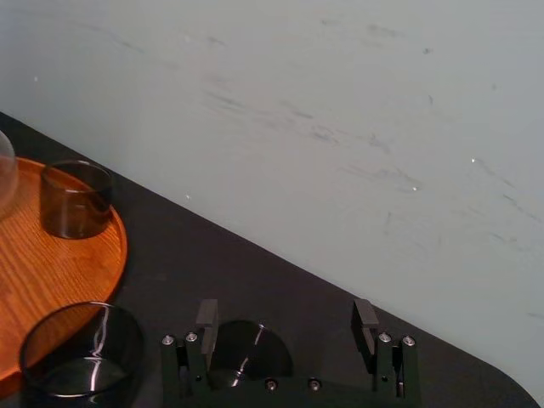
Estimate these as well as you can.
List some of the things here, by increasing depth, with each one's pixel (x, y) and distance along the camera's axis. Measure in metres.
- dark glass cup: [90, 354]; 0.245 m
- dark glass cup: [245, 350]; 0.260 m
- round wooden tray: [42, 273]; 0.295 m
- dark glass cup: [76, 197]; 0.320 m

